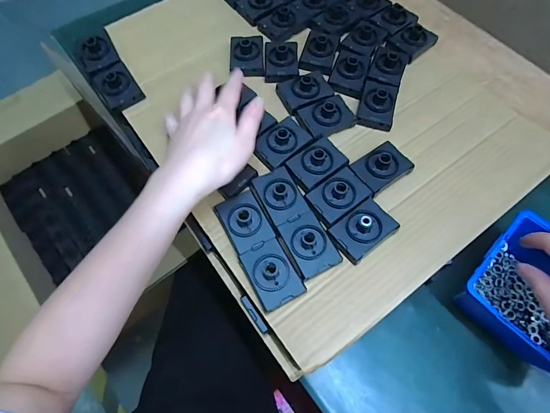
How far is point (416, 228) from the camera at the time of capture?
338 mm

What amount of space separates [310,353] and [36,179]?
1.011 metres

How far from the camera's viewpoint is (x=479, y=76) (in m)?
0.453

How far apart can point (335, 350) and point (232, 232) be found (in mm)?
140

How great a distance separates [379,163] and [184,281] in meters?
0.395

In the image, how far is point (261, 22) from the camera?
45.1 cm

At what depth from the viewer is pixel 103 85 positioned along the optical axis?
406 millimetres

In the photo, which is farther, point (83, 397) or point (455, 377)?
point (83, 397)

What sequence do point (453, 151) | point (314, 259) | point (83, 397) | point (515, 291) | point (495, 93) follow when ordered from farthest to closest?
point (83, 397) → point (495, 93) → point (453, 151) → point (515, 291) → point (314, 259)

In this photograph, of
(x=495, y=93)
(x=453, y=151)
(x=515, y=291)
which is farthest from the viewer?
(x=495, y=93)

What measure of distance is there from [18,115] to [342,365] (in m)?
1.040

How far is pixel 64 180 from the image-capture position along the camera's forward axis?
3.191 feet

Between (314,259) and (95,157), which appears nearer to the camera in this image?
(314,259)

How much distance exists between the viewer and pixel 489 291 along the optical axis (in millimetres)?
348

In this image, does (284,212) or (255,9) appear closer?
(284,212)

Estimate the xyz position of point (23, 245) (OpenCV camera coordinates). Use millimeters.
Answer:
(-634, 99, 845)

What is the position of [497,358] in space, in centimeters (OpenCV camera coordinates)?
(21.9, 14.9, 32.9)

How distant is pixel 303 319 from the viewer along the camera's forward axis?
11.85 inches

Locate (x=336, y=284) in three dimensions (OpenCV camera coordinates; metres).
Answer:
(0.058, 0.073, 0.315)

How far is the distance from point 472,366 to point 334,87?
329 mm

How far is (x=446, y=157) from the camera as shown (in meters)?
0.379

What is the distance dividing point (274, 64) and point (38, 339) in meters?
0.366

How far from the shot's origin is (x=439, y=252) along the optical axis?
1.057ft
